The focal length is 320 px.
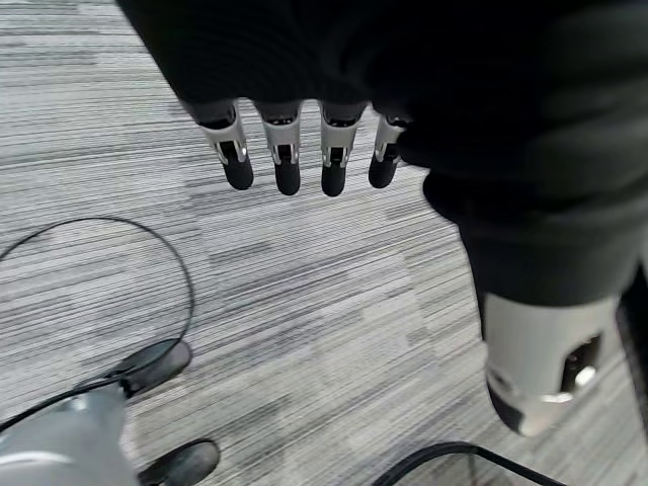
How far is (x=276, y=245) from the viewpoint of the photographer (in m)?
0.66

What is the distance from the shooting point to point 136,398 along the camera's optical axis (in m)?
0.54

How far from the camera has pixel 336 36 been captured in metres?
0.06

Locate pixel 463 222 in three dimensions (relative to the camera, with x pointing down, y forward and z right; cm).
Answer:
(-0.9, 7.2, 3.0)

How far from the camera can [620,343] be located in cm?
117.1

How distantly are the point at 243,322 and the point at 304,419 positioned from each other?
0.23 m

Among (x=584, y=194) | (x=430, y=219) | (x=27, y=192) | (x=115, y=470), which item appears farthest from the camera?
(x=430, y=219)

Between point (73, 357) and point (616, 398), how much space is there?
1.60m

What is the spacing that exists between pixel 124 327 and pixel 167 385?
124mm

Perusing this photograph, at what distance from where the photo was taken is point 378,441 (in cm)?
69.8

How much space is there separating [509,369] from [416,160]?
0.06 m

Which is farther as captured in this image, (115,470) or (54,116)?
(54,116)

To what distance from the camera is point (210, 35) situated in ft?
0.22

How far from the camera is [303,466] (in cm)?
62.5

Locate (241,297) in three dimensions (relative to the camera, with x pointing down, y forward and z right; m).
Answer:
(0.069, 0.617, -0.174)

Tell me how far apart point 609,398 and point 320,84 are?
1513 millimetres

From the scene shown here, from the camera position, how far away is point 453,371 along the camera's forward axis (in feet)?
2.66

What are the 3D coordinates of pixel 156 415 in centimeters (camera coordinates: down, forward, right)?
(26.3, 54.2, -29.7)

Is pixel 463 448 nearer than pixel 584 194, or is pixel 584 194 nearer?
pixel 584 194

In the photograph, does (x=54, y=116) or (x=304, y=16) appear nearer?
(x=304, y=16)

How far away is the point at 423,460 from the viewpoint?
732 millimetres

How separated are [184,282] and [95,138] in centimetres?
29.9

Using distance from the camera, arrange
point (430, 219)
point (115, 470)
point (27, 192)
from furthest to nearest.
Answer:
1. point (430, 219)
2. point (27, 192)
3. point (115, 470)
